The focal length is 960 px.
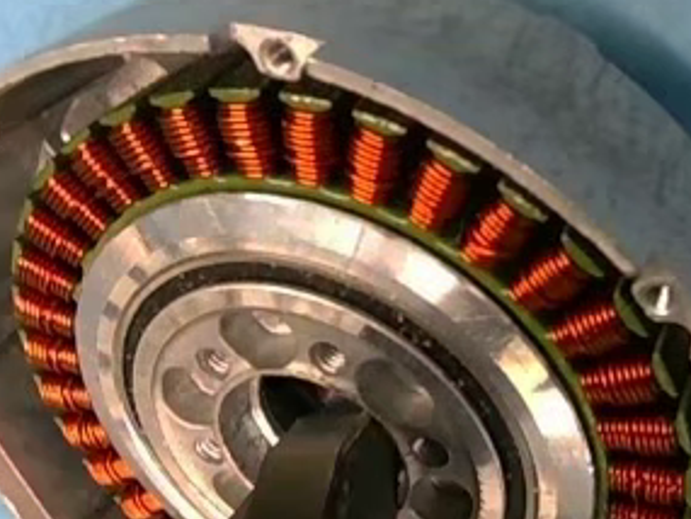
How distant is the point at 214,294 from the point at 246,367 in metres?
0.01

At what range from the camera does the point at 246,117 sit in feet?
0.29

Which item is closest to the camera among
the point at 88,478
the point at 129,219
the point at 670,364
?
the point at 670,364

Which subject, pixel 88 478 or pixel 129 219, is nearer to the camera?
pixel 129 219

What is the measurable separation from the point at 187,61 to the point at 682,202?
4.9 cm

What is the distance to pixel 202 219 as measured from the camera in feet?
0.32

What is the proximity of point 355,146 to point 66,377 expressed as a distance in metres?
0.06

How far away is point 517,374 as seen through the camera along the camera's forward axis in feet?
0.29

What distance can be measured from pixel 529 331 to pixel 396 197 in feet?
0.06

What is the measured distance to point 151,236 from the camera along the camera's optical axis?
0.10 m

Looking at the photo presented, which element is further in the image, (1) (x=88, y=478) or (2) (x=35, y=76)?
(1) (x=88, y=478)

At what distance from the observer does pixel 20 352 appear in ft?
0.42

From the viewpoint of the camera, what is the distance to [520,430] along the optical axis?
0.301 ft

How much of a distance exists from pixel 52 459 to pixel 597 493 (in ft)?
0.24

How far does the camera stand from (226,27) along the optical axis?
0.276ft

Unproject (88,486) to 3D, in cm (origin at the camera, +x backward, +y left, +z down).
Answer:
(-13.2, 3.4, 3.0)

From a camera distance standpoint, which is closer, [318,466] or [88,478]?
[318,466]

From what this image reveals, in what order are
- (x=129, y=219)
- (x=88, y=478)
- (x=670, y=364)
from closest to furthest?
(x=670, y=364) < (x=129, y=219) < (x=88, y=478)

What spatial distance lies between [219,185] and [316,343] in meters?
0.02

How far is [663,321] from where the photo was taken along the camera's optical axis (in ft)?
0.25

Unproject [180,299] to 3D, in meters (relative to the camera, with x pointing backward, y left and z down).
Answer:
(-0.104, 0.017, 0.004)

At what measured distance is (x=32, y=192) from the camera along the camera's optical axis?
0.367ft

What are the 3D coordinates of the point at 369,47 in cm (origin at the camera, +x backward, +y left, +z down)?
(-8.1, -0.2, -1.8)
